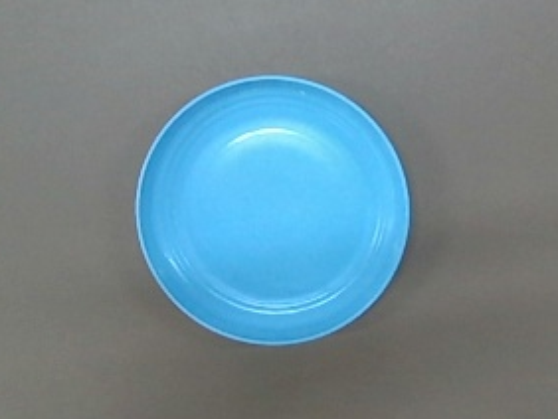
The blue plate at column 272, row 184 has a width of twenty centimetres.
